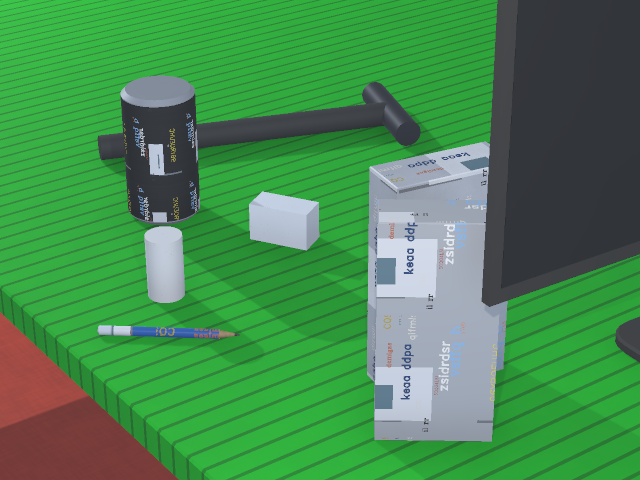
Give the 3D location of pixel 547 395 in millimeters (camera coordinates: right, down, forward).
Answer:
(170, 116, 1141)

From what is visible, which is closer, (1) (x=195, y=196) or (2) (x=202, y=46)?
(1) (x=195, y=196)

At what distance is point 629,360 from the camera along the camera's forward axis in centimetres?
118.4

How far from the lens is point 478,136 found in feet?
5.126

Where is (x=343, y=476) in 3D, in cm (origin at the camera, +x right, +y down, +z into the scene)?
(1.6, 16.3, 105.3)

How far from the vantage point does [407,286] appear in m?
1.031

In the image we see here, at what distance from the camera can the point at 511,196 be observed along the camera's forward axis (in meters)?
0.961

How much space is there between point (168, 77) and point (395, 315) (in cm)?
43.5

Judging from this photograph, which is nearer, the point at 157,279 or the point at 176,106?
the point at 157,279

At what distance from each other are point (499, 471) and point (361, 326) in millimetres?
215

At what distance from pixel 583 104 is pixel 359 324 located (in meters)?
0.338

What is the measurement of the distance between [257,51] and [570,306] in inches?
25.69

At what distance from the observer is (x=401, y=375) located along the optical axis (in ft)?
3.491

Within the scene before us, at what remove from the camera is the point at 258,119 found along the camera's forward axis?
154.0 cm

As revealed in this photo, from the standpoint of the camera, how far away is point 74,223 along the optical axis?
4.569ft

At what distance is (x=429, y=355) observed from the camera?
41.57 inches

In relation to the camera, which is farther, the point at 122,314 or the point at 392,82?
the point at 392,82
